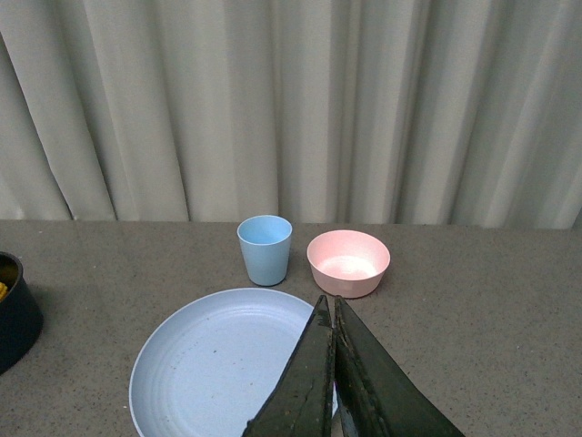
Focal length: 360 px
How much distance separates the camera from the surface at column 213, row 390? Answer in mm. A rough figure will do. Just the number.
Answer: 382
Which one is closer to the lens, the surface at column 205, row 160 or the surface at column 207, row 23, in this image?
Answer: surface at column 207, row 23
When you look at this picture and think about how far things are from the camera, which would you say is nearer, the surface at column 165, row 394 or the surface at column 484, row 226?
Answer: surface at column 165, row 394
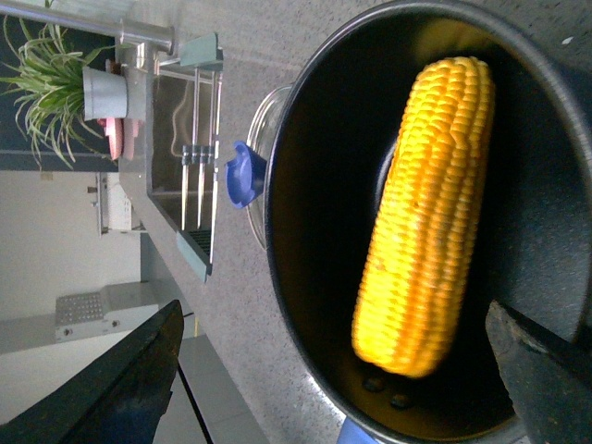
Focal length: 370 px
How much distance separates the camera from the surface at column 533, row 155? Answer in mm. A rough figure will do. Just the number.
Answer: 170
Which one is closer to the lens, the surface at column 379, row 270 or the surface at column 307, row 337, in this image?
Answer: surface at column 379, row 270
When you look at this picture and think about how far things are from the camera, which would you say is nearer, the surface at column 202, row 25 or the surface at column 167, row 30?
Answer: surface at column 202, row 25
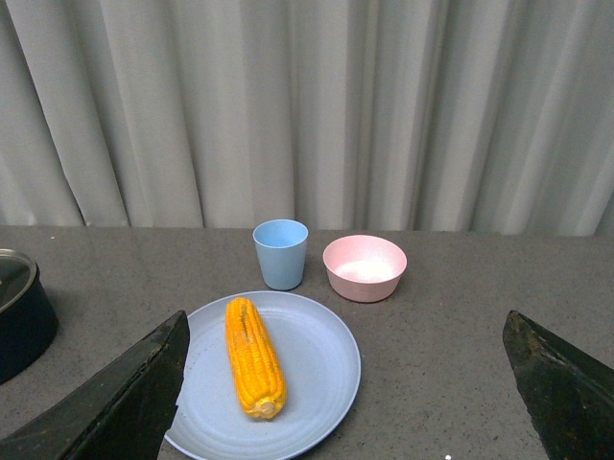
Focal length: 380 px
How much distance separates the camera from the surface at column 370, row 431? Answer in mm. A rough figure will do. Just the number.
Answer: 370
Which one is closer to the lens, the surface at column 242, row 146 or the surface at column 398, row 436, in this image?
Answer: surface at column 398, row 436
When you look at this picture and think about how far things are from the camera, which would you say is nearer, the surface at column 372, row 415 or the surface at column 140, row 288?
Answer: surface at column 372, row 415
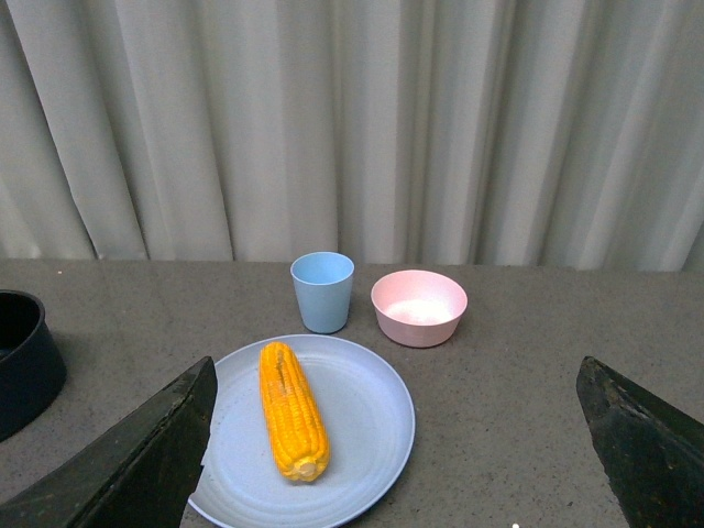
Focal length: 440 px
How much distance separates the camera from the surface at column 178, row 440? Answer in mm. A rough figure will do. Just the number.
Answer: 81
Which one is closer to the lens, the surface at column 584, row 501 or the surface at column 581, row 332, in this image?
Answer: surface at column 584, row 501
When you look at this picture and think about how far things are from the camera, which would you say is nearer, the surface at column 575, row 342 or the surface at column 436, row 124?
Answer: surface at column 575, row 342
